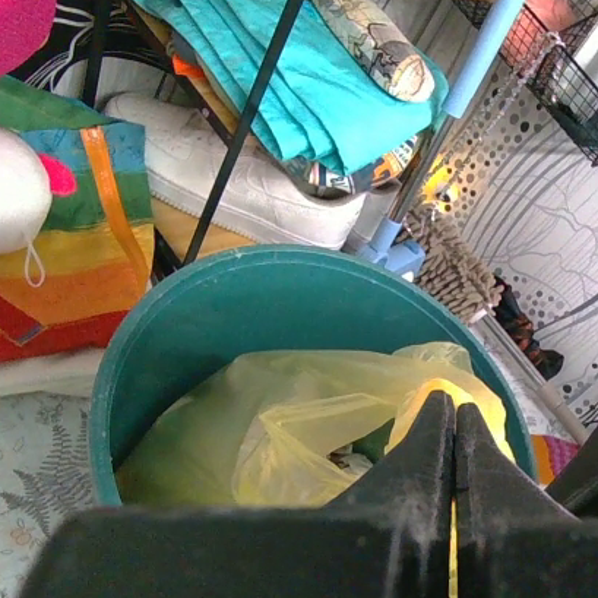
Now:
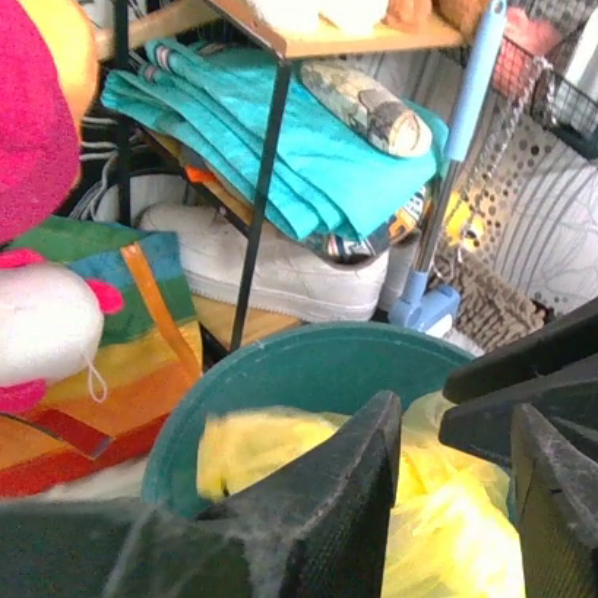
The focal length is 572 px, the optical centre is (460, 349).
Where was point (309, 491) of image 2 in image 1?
on the gripper
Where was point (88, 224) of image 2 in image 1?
[47, 95]
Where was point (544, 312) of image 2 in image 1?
[503, 287]
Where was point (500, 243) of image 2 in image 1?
[472, 212]
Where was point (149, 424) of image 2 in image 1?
[87, 320]
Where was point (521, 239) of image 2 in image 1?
[493, 212]
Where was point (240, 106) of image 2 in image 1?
[244, 5]
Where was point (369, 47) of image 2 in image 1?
out of view
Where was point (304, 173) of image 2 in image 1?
[301, 92]
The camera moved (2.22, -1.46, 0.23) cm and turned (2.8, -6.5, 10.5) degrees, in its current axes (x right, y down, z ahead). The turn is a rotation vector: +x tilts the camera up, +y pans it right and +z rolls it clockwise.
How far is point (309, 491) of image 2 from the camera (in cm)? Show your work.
Same point in image 1: it moves with the camera, so can't triangulate
Depth ≈ 8.4 cm
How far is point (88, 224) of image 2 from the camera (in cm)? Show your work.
Same point in image 1: (47, 95)
Lens distortion: too large to triangulate
Depth ≈ 58.3 cm
